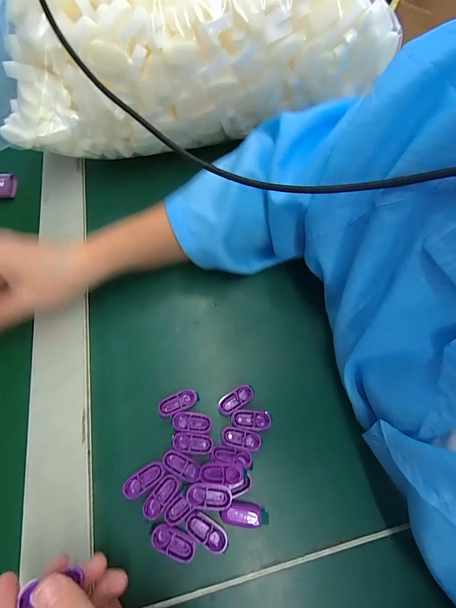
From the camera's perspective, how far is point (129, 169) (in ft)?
1.272

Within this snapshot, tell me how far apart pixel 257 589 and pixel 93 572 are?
0.117 metres

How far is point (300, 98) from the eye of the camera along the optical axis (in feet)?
1.093

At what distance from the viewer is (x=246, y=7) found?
264mm

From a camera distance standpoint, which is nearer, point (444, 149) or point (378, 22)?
point (444, 149)

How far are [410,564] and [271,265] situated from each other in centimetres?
28.4

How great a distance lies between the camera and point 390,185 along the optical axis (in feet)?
0.656

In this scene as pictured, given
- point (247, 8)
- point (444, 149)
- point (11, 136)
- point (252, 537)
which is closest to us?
point (444, 149)

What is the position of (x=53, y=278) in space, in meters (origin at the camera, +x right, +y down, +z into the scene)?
(-0.154, -0.022, 0.262)

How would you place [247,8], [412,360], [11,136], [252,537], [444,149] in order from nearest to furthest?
[444,149], [412,360], [252,537], [247,8], [11,136]

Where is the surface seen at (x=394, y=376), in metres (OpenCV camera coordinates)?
(0.128, 0.056, 0.227)

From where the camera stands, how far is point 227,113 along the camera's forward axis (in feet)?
1.115

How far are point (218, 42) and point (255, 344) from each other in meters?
0.291

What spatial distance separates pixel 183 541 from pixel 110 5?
443mm

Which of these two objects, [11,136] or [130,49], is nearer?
[130,49]

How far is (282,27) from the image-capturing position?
0.907ft

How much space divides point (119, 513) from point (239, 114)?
41.7 cm

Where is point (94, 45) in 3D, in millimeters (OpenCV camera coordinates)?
(-120, -232, 266)

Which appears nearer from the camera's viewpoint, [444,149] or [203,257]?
[444,149]

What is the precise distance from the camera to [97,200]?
392 mm

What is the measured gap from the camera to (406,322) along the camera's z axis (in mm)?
211

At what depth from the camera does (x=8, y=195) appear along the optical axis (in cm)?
37.4

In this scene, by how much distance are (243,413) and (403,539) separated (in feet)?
0.520
